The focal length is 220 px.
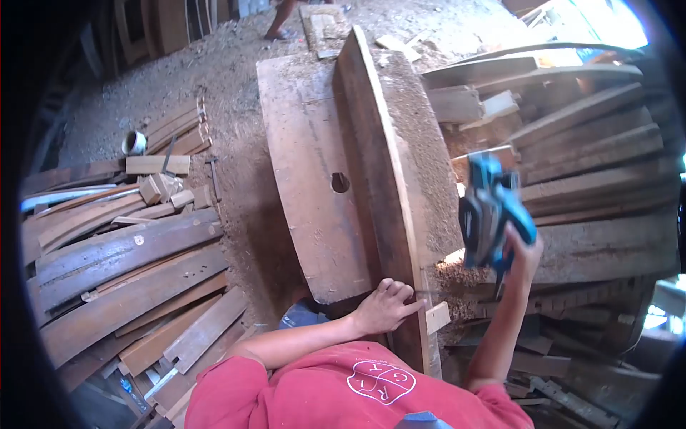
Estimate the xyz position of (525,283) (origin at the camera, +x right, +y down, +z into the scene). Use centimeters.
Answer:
(31.6, 11.3, 31.9)

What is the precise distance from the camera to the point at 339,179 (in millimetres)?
666

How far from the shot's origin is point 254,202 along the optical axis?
4.044ft

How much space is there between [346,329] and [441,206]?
54.7 cm

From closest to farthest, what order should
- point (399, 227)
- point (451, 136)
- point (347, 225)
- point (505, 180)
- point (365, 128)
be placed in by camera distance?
point (505, 180), point (399, 227), point (365, 128), point (347, 225), point (451, 136)

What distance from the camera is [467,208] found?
0.393m

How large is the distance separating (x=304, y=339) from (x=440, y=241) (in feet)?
1.877

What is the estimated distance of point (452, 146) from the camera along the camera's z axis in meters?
1.222

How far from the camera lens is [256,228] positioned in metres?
1.232

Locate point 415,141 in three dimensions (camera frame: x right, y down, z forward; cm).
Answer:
(20.6, -29.7, 74.6)

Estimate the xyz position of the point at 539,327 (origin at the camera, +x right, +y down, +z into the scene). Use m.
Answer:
(1.186, 0.687, 0.961)

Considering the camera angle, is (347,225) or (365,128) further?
(347,225)

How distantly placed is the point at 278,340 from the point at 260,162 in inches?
45.51

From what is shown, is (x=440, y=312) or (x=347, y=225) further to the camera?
(x=440, y=312)

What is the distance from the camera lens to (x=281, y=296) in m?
1.235

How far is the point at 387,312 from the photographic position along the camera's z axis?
0.433 meters

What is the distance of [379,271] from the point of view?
691 mm

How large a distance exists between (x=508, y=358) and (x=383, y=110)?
654 millimetres

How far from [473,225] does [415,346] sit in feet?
1.269

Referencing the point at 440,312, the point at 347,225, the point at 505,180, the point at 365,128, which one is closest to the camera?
the point at 505,180

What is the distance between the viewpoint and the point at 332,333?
42.3 centimetres

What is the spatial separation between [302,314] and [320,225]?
29.1 centimetres

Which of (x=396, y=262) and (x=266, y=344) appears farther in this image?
(x=396, y=262)
